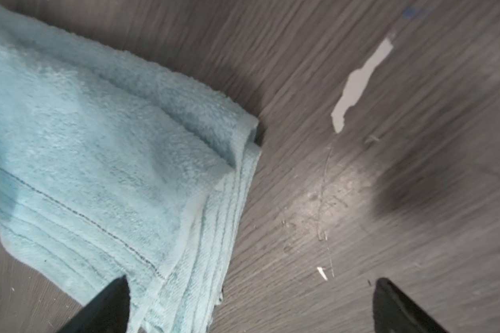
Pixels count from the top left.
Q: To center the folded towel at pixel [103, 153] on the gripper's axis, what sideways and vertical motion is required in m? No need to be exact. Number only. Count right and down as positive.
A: [-0.07, -0.03]
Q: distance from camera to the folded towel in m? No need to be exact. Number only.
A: 0.13
